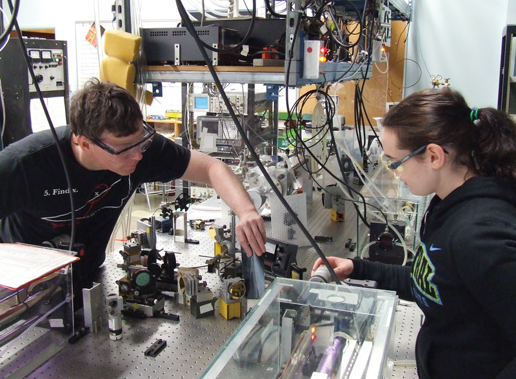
Q: What's the length of the vector from the yellow foam pad at pixel (122, 45) to the safety glasses on man at pixel (131, 144)?
A: approx. 40 cm
Q: Say which is more distant from the camera: the yellow foam pad at pixel (122, 45) or the metal bracket at pixel (93, 306).
A: the yellow foam pad
Q: From where the camera is, is the surface at (129, 60) the more distant one compared to the surface at (490, 274)?
A: yes
Q: The safety glasses on man at pixel (131, 144) is how far from the camera?
A: approx. 193 cm
Q: From where this photo was taken, how far away is the surface at (180, 156)?
A: approx. 227 cm
